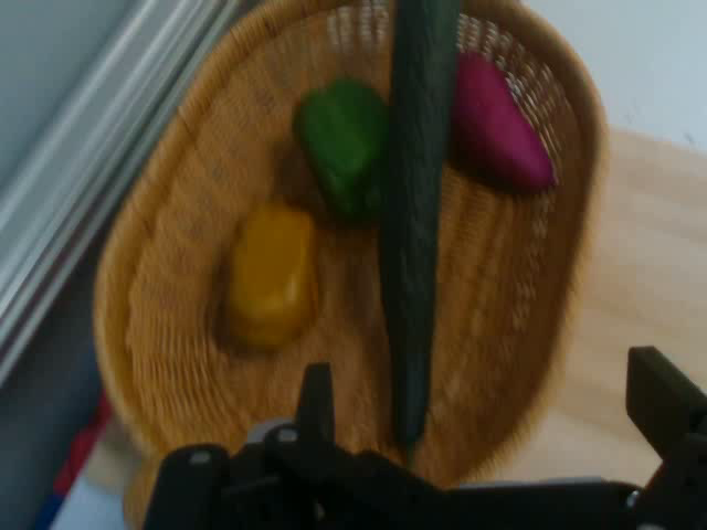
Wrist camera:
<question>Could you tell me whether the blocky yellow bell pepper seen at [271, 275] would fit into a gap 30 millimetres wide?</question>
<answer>No</answer>
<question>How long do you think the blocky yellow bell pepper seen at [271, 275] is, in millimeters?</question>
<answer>91 millimetres</answer>
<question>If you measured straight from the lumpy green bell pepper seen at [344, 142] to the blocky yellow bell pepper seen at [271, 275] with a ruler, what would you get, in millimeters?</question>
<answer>95 millimetres</answer>
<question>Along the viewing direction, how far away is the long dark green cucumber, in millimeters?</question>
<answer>371 millimetres</answer>
